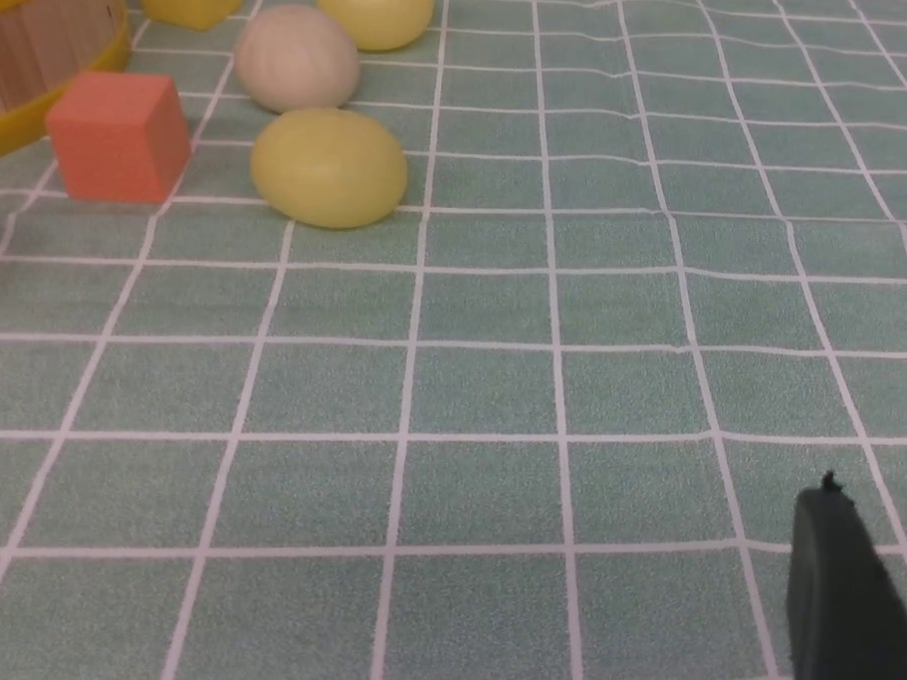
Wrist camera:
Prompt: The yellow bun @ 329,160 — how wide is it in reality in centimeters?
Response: approximately 6 centimetres

